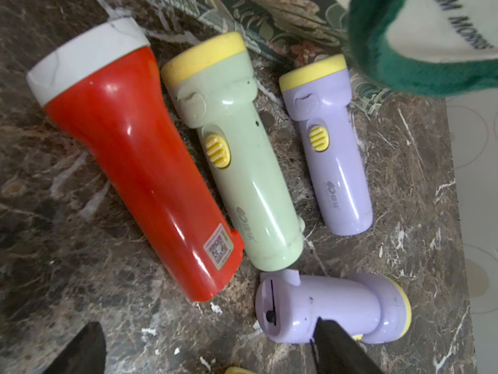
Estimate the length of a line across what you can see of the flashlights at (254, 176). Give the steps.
Real span ~ 11.8 cm
Opposite edges: (196, 46), (293, 263)
Apparent span = sqrt((293 - 196)**2 + (263 - 46)**2) = 238 px
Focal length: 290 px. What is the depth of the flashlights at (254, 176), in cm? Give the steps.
Depth = focal length * real span / apparent span = 290 * 11.8 / 238 = 14.4 cm
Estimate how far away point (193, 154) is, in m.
0.173
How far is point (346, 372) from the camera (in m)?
0.074
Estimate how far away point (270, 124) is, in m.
0.215
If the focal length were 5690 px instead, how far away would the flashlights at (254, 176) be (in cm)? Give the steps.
Depth = focal length * real span / apparent span = 5690 * 11.8 / 238 = 282.1 cm
